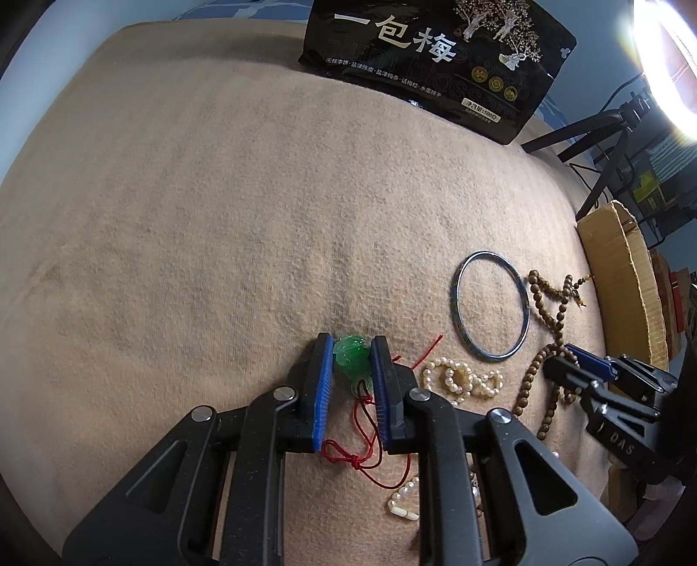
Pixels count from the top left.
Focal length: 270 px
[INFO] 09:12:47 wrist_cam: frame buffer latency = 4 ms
[request] Distance of the point at (296, 179) from camera < 30 centimetres? Yes or no?
[reply] Yes.
[request] closer to camera: the point at (431, 235) or the green jade pendant at pixel (351, 360)?
[reply] The green jade pendant at pixel (351, 360).
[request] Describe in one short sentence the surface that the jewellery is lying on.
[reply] The jewellery is lying on a surface covered with tan, textured fabric.
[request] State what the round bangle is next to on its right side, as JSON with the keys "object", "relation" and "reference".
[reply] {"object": "round bangle", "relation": "next to", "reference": "brown bead string"}
[request] what depth is the point at (335, 88) at
[reply] 18.5 centimetres.
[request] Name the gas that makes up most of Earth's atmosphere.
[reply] Nitrogen
[request] Measure how far the green jade pendant at pixel (351, 360) and the point at (501, 80) are from each other.
[reply] 27.0 centimetres.
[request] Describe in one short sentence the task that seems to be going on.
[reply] A gripper is handling a small green ornament on a red cord.
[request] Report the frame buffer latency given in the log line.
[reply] 4 ms
